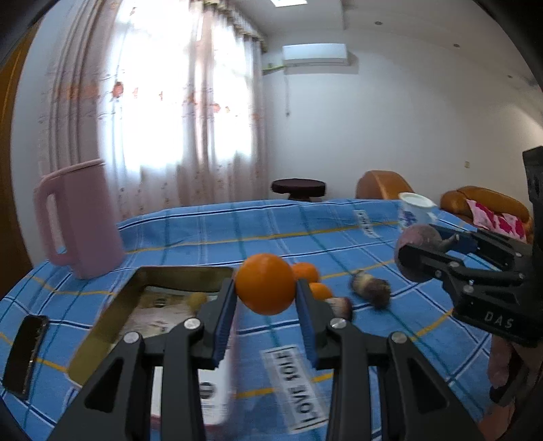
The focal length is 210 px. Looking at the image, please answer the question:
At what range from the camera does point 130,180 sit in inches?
36.17

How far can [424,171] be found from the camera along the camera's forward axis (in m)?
1.983

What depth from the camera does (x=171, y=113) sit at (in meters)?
1.084

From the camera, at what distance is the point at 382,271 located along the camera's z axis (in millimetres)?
307

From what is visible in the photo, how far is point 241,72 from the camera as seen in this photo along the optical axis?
1728 millimetres

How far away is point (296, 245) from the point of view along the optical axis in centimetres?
41.0

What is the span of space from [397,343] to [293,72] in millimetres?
2920

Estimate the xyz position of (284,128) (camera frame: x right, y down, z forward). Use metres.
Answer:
(0.248, -1.319, 2.406)

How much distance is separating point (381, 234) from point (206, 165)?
1390 mm

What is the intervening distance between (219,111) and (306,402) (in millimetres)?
1910

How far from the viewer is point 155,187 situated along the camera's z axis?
111.8 cm

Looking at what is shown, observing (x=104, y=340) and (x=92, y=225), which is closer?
(x=104, y=340)

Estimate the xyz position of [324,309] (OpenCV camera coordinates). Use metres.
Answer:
(0.028, 0.036, 0.089)

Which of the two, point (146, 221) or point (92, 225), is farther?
point (146, 221)

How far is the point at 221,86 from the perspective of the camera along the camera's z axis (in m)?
1.493

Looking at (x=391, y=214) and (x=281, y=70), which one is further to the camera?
(x=281, y=70)

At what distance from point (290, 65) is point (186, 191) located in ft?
7.081

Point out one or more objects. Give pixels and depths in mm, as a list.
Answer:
- dark round fruit (417, 234): 130 mm
